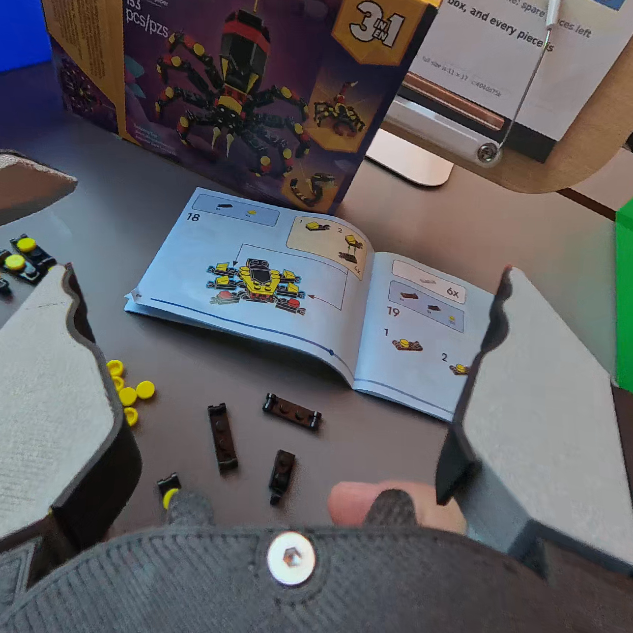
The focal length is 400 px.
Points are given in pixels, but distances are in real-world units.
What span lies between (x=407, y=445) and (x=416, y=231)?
16.1cm

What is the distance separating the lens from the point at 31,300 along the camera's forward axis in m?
0.098

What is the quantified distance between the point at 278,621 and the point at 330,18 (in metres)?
0.205

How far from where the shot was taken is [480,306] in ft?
0.915

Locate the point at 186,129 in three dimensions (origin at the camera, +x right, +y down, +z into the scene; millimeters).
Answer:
(-81, -118, 233)

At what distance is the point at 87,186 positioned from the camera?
22.6cm

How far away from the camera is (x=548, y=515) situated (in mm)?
64

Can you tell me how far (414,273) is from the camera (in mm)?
269

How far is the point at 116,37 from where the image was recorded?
19.8 cm

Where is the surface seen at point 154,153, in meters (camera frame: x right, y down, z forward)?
(-0.112, -0.114, 0.257)

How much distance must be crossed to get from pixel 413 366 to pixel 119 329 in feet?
0.526

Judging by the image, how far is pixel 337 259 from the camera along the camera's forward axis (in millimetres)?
237

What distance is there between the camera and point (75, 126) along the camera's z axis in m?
0.246

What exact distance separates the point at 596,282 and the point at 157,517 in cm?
35.8

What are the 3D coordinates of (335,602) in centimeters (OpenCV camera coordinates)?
(0.2, 3.3, 4.9)

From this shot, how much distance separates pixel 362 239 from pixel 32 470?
0.225 meters

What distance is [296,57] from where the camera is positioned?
18.2 centimetres
